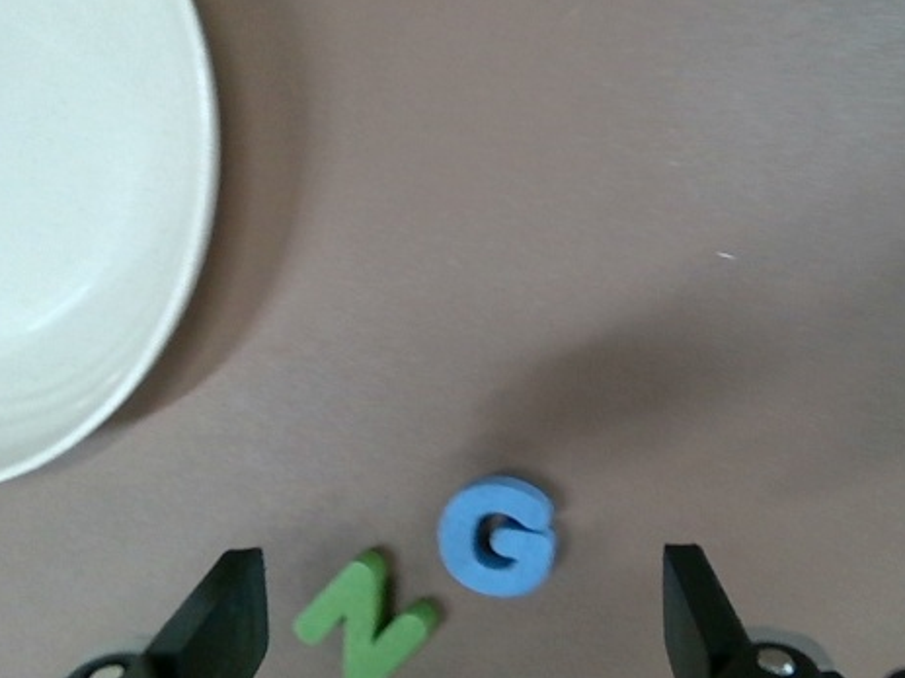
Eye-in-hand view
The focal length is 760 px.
fingertip distance (the blue letter at pixel 496,534) ... 3.8 cm
